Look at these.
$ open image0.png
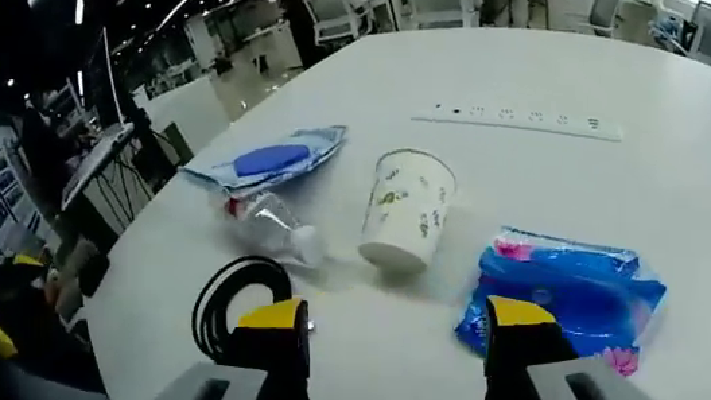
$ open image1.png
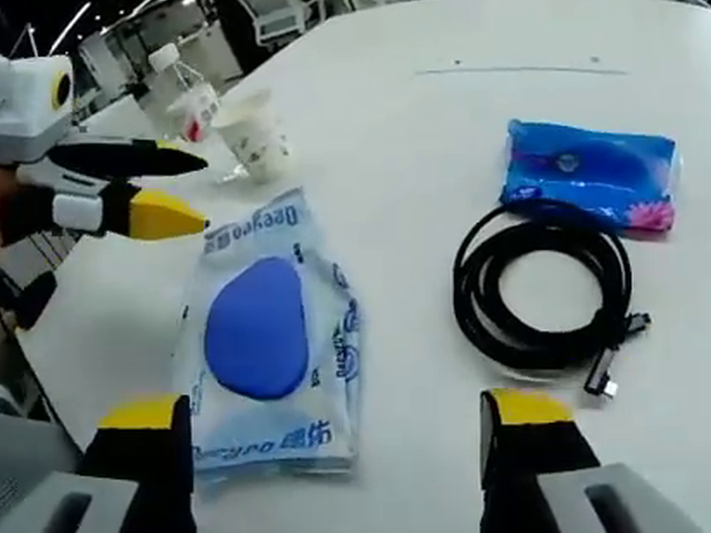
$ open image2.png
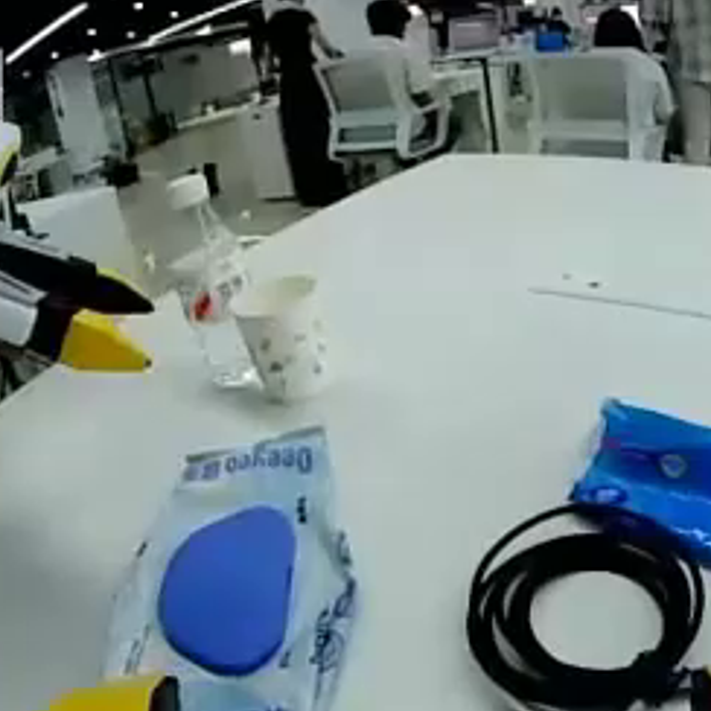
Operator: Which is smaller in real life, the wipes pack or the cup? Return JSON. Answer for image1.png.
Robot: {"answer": "cup"}
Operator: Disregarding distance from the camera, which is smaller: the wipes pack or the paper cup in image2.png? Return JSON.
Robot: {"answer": "paper cup"}
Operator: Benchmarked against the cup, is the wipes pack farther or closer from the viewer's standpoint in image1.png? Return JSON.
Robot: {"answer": "closer"}
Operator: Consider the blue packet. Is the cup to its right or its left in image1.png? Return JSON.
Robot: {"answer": "left"}
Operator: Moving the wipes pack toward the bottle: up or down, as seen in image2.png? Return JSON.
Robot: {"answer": "up"}
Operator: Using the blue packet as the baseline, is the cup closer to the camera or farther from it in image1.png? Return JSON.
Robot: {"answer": "farther"}
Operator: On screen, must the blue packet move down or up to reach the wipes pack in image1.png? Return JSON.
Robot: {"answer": "down"}
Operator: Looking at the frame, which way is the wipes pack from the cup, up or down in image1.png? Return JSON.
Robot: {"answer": "down"}
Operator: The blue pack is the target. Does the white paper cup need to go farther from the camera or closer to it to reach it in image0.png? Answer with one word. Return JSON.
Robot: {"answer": "closer"}
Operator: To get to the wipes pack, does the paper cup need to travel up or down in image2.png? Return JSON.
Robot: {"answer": "down"}
